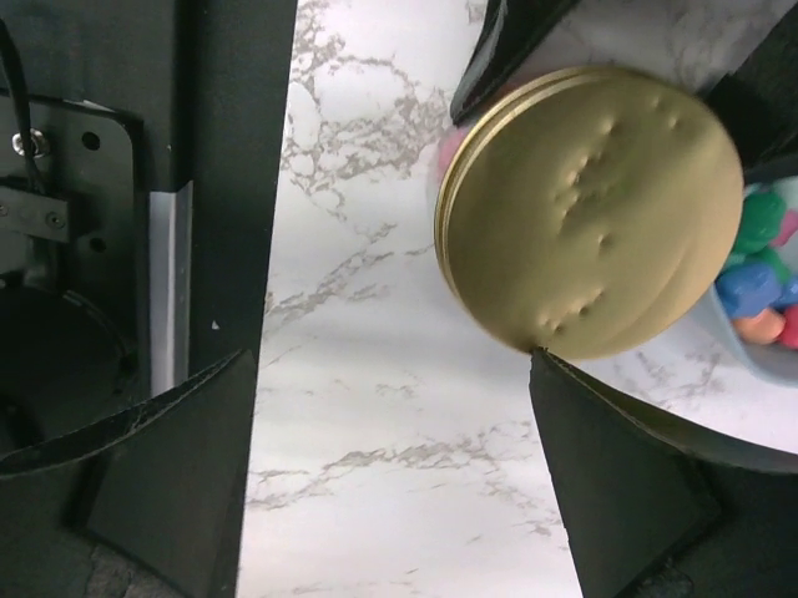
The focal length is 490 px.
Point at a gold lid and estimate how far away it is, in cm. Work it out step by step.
Location: (591, 196)
Edges: (519, 348), (654, 80)
Span in pixels = √((654 − 519)² + (348 − 80)²) = 300 px
Real span ≈ 8.0 cm
Depth = focal length × real span / span in pixels = 490 × 8.0 / 300 = 13.1 cm
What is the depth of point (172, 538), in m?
0.097
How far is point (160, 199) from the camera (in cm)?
19.3
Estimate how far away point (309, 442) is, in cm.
25.2
